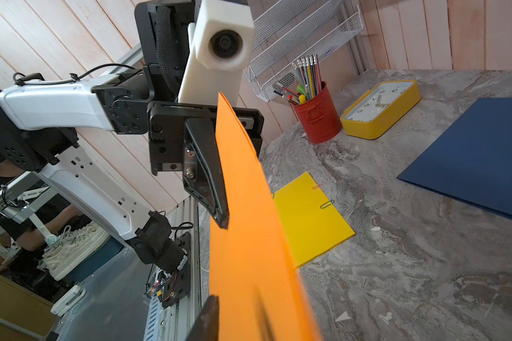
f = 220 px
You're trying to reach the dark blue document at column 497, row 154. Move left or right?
right
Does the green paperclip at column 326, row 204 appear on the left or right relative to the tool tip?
right
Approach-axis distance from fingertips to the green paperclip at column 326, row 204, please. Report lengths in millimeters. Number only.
308
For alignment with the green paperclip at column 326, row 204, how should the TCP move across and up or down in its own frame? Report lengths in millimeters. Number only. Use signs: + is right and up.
145, -148
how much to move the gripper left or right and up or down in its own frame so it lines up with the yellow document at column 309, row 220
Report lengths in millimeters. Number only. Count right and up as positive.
112, -172
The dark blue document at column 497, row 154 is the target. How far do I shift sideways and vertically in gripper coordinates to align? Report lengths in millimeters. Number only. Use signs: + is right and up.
350, -25
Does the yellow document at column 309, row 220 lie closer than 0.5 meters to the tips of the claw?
yes
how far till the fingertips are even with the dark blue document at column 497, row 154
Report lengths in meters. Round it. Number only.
0.24
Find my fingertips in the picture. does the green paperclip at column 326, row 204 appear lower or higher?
higher
